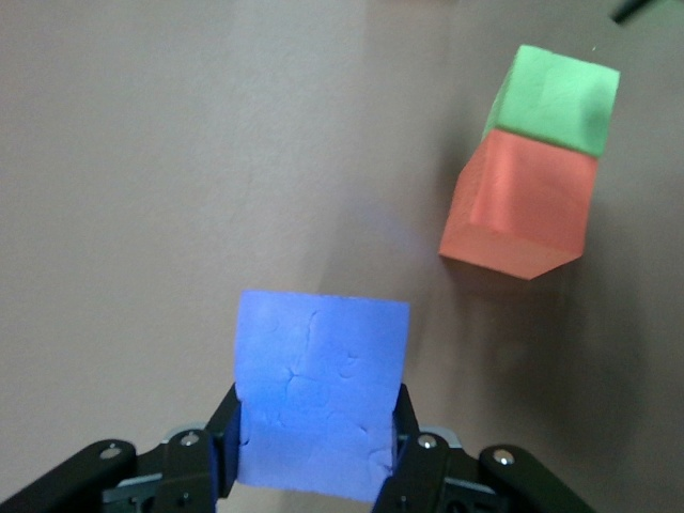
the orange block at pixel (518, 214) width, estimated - 8 centimetres
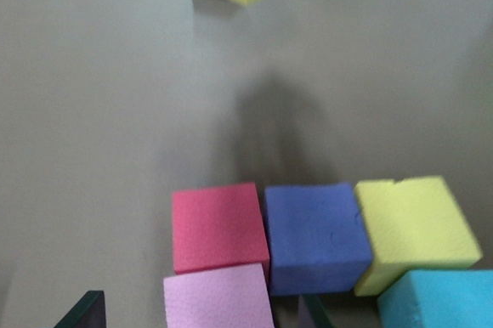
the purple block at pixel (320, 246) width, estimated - 6 centimetres
